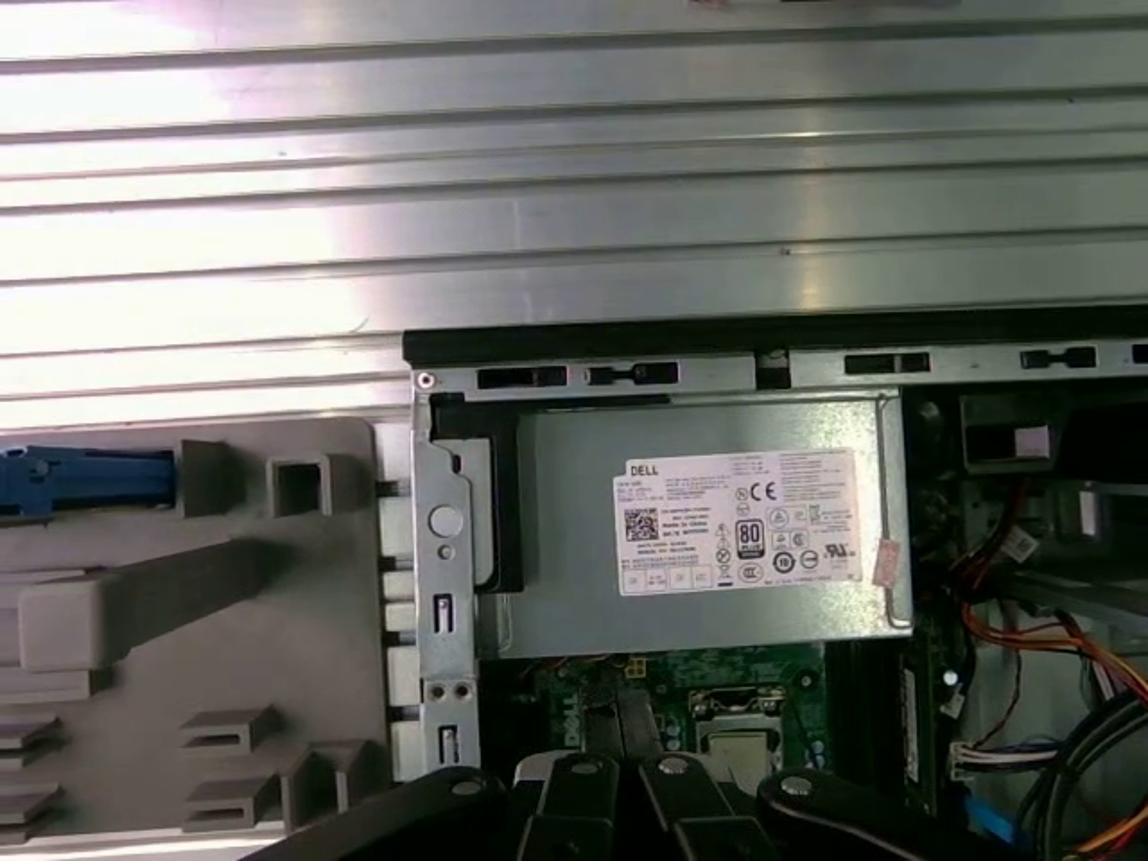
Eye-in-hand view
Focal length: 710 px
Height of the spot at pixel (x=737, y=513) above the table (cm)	15.6
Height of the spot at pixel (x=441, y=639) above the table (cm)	17.0
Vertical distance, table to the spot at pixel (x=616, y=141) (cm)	0.0
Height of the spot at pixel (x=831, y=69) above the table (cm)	0.0
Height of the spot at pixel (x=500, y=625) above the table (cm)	15.5
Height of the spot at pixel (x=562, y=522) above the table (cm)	15.6
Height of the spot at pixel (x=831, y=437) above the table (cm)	15.7
